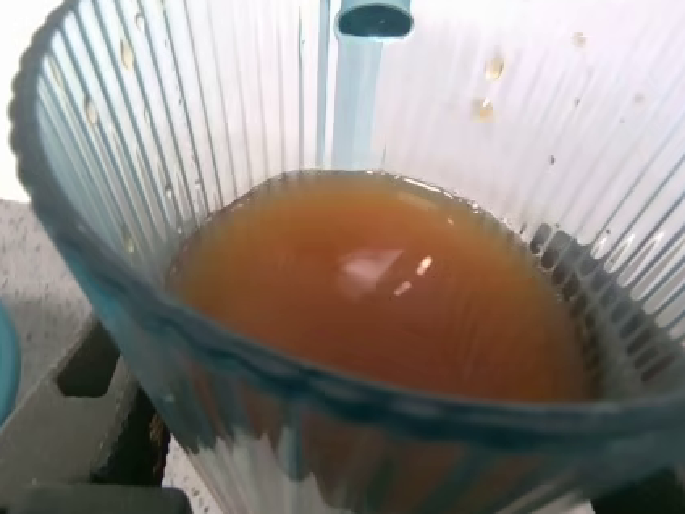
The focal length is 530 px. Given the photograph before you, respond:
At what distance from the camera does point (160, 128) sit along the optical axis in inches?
3.94

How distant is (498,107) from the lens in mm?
130

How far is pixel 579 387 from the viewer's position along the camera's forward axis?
107mm

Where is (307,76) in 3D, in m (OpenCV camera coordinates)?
(-0.008, -0.044, 0.127)

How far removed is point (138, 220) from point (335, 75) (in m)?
0.06

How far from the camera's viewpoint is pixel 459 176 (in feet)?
0.47

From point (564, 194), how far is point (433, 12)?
0.172ft

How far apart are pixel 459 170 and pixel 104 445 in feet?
0.36

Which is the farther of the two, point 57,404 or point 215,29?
point 215,29

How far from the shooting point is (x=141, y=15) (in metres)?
0.09

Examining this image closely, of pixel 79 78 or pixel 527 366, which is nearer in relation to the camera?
pixel 79 78

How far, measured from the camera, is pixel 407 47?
5.01 inches

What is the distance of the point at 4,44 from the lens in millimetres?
257

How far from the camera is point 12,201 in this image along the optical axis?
33.4 cm

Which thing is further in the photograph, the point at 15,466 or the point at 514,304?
the point at 514,304

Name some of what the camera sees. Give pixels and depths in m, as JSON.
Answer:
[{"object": "orange-brown liquid", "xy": [374, 299], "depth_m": 0.114}, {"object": "cup", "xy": [212, 113], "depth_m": 0.114}]

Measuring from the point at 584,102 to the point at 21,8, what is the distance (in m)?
0.26

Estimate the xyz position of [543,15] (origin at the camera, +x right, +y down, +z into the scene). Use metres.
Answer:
(0.043, -0.052, 0.114)
